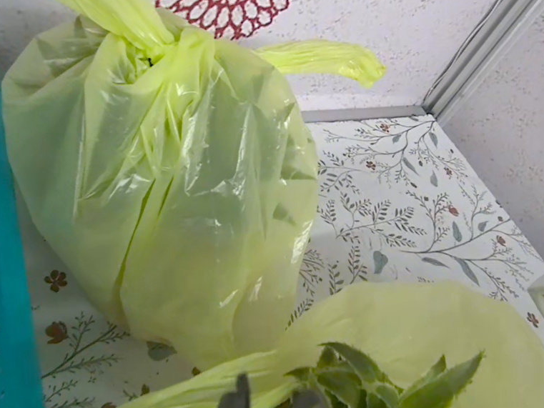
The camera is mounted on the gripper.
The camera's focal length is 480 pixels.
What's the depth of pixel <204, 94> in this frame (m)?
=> About 0.234 metres
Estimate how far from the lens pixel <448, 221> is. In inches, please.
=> About 24.0 inches
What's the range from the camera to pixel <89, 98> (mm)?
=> About 217 millimetres
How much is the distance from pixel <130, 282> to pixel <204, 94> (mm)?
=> About 118 millimetres
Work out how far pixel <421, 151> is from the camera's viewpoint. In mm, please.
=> About 676 millimetres
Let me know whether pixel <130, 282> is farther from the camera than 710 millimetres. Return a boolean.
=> False
